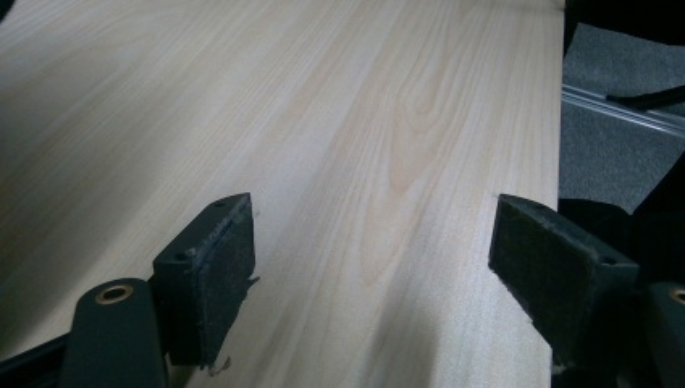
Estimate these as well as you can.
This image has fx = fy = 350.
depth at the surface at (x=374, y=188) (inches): 6.1
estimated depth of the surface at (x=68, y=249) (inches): 5.1
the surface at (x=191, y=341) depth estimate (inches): 2.7
